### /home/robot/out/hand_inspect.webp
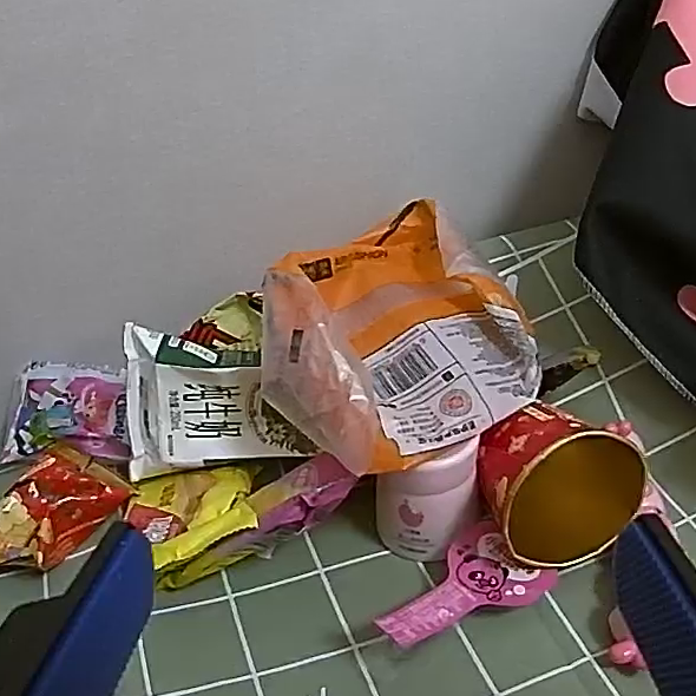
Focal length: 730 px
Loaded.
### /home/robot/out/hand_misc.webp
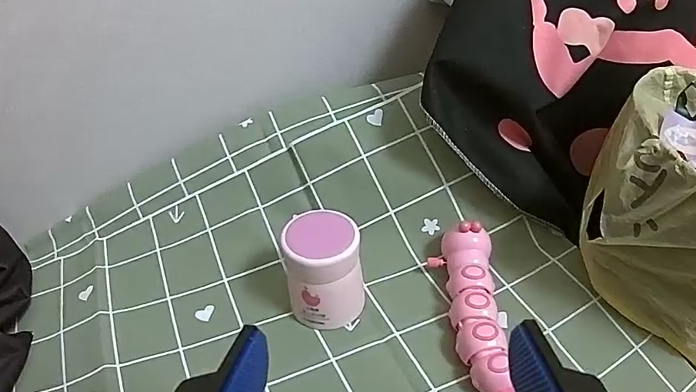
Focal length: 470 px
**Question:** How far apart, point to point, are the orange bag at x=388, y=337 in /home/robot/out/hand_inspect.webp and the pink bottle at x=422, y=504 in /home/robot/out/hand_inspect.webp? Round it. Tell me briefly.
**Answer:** roughly 8 centimeters

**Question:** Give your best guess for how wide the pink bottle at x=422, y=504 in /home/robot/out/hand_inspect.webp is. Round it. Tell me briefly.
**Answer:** roughly 5 centimeters

